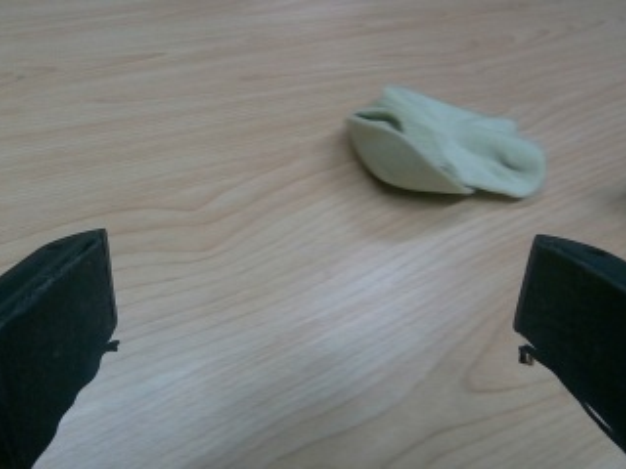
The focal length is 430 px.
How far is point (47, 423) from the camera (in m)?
0.067
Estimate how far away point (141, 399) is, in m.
0.130
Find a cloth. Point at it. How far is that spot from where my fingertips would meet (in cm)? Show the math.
Where the fingertips would meet: pixel (312, 262), depth ≈ 11.4 cm
Cloth: pixel (472, 159), depth ≈ 22.2 cm
Ahead = object depth - fingertip depth = 22.2 - 11.4 = 10.8 cm
Right of the fingertips ≈ 9.3 cm
Down from the fingertips ≈ -4.7 cm
Total distance = sqrt(ahead^2 + right^2 + down^2) = sqrt(10.8^2 + 9.3^2 + (-4.7)^2) = 15.0 cm
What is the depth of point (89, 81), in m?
0.270
